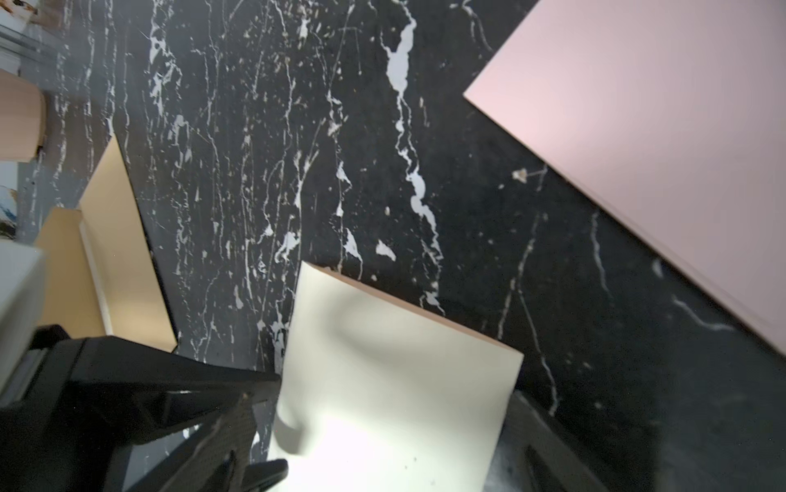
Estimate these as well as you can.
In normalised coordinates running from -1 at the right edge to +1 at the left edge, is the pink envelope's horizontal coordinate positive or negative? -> Negative
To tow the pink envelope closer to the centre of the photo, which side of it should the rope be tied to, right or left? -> Left
